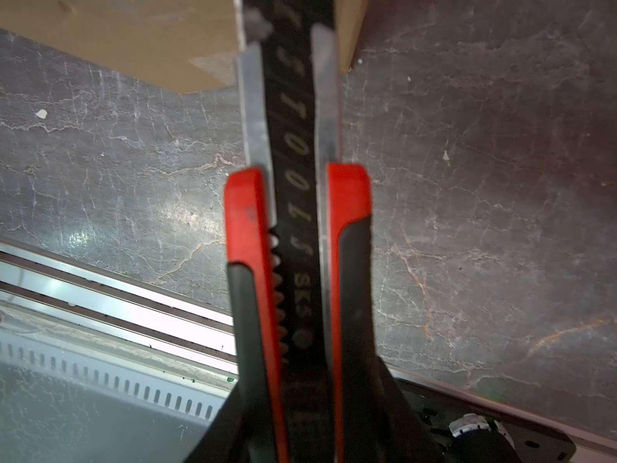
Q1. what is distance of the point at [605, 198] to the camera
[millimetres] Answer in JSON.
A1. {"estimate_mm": 206}

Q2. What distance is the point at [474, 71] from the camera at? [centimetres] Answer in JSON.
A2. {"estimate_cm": 18.6}

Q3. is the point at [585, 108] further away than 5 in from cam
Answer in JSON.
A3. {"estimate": true}

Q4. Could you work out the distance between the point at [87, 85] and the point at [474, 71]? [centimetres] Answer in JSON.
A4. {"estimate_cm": 29.4}

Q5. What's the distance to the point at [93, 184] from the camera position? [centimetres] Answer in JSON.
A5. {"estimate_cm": 22.2}

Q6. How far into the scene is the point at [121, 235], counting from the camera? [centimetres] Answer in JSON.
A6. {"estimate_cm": 23.3}

